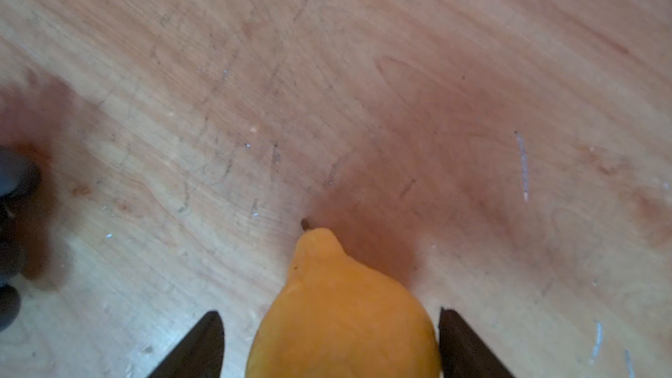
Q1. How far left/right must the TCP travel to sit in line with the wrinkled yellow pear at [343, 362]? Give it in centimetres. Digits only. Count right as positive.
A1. 0.4

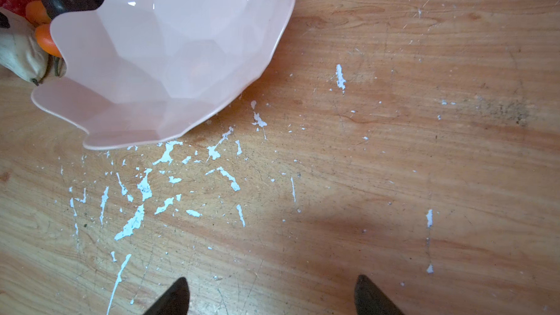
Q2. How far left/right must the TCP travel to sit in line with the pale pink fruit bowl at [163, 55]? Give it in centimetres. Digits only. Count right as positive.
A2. -13.3

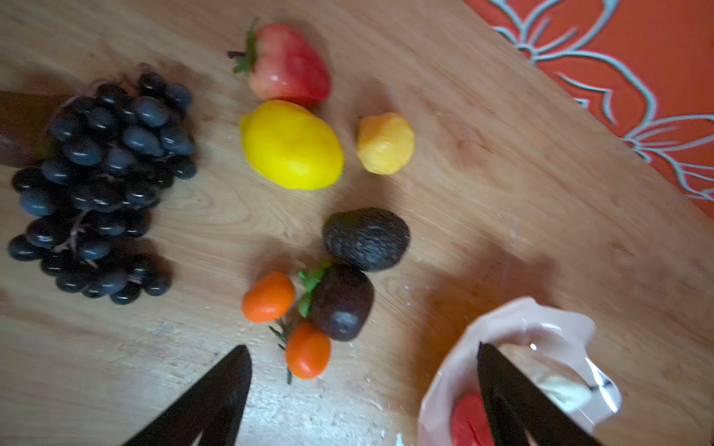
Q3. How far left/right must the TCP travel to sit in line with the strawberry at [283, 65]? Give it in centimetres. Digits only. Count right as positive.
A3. -6.1

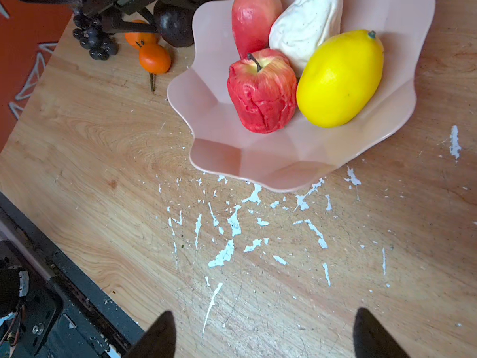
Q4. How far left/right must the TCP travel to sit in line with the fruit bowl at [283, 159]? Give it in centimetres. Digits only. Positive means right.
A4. 2.1

